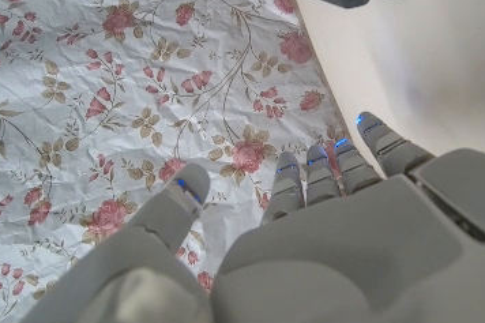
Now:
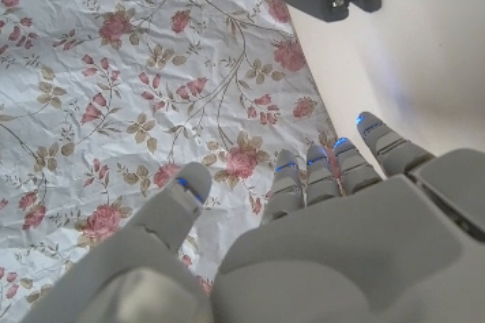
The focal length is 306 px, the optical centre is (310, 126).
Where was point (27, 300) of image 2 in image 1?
[33, 297]
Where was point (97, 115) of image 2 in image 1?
[101, 109]
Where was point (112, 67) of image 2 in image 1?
[116, 61]
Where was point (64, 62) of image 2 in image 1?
[68, 56]
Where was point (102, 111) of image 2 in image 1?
[107, 105]
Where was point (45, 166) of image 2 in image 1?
[50, 162]
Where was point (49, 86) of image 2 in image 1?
[53, 81]
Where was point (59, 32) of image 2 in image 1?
[63, 26]
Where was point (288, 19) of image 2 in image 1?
[294, 10]
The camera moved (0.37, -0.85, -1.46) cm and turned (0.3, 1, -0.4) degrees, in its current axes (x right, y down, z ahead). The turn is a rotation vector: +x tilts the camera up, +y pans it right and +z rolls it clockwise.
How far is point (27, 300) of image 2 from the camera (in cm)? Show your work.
Match in image 1: (33, 297)
Lens distortion: small, but non-square pixels can throw off triangulation
Depth by eye ≈ 50.2 cm
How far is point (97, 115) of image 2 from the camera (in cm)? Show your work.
Match in image 1: (101, 109)
Lens distortion: small
Corrected for the turn = (101, 109) rotated by (-0.3, -1, 0.4) degrees = (93, 109)
Parallax in y = 109 - 115 = -6 px, too small to triangulate
Depth by eye ≈ 54.9 cm
